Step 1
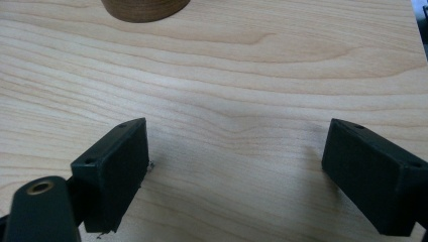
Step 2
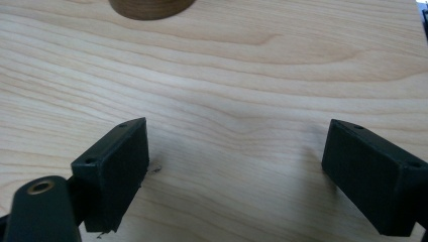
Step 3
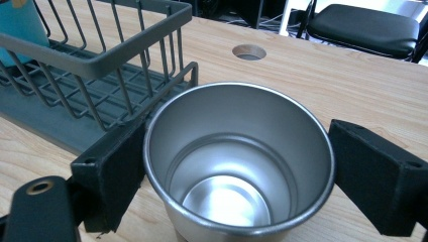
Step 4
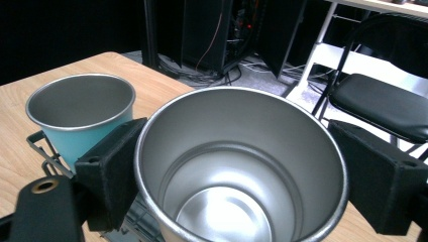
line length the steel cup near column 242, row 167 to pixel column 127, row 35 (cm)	178.9
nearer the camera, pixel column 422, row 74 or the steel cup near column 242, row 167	steel cup near column 242, row 167
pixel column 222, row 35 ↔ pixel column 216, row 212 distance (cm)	153.8
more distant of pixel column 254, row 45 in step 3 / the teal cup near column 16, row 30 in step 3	pixel column 254, row 45 in step 3
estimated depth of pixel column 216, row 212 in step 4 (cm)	12.0
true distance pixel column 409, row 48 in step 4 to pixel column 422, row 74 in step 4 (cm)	9.9
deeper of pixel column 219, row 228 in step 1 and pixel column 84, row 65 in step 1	pixel column 84, row 65 in step 1
